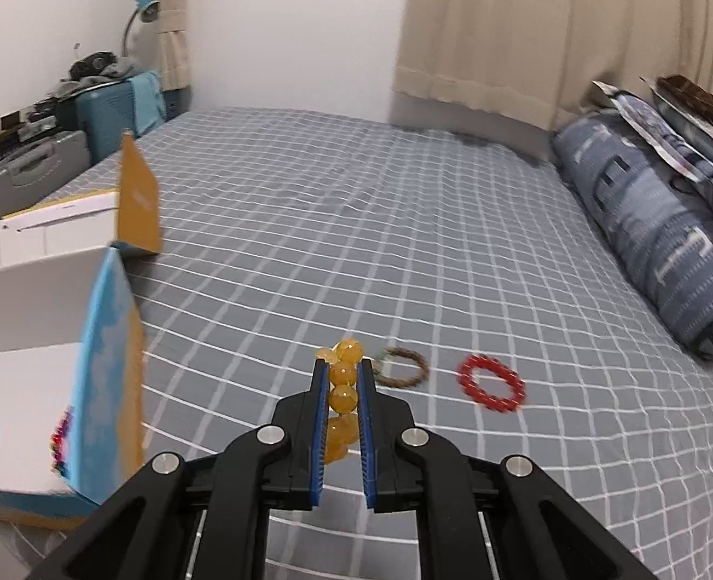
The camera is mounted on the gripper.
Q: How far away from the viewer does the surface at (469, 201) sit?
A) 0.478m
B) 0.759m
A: B
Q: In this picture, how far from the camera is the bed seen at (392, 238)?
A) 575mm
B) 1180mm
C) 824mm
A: A
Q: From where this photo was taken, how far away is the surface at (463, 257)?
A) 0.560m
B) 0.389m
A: A
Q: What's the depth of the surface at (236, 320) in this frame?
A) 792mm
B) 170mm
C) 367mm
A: C
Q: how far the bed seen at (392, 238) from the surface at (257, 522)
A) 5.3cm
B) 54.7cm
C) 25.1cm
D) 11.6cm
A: B
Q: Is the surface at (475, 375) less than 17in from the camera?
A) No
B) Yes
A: B
